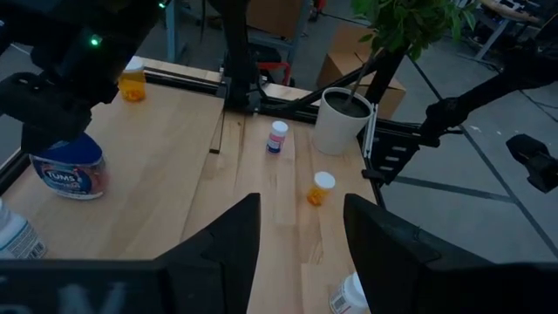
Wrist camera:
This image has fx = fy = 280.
How far does the camera sit from the point at [455, 61]? Reply in plain English. The point at [455, 61] sits about 174.9 inches away.
Which is farther away in this picture, the point at [232, 56] or the point at [53, 279]? Reply in plain English. I'd go with the point at [232, 56].
Estimate depth: the point at [307, 123]. Reply in plain English. Approximately 33.2 inches.
